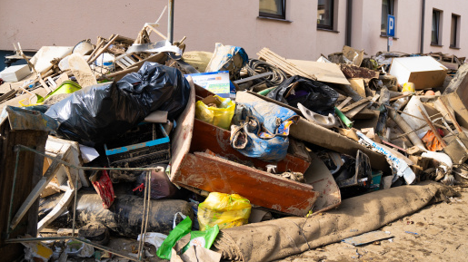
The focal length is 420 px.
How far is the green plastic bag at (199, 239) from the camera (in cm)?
302.9
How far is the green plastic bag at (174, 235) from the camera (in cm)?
308.2
